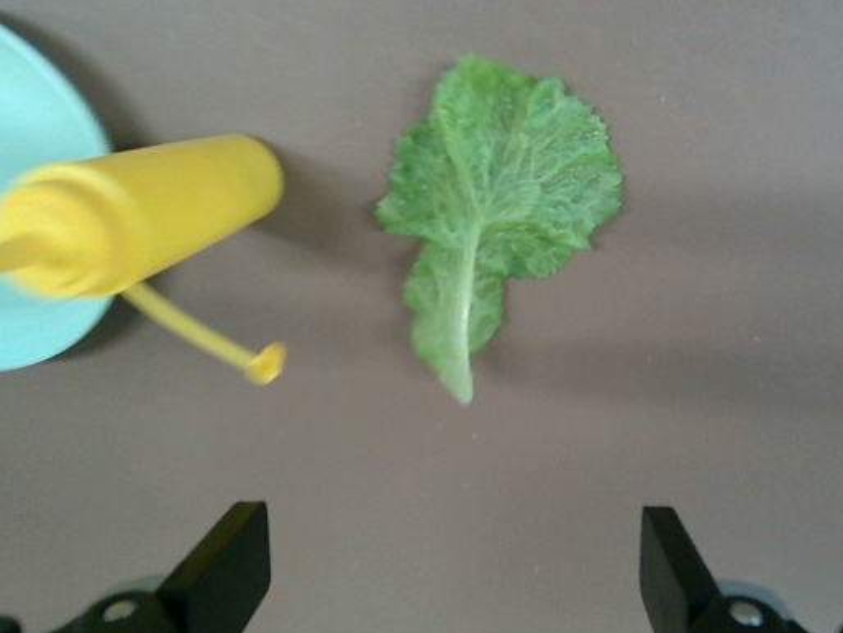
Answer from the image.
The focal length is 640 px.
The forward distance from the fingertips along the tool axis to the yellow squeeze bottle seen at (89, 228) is 5 centimetres.
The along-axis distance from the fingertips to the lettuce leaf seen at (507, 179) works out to 17 centimetres.
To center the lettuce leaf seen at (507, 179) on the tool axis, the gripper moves 1 centimetre to the right and 10 centimetres up.
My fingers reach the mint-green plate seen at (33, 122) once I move 23 centimetres to the left, 13 centimetres up and 18 centimetres forward.
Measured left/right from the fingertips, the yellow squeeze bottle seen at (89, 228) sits 12 centimetres to the left.
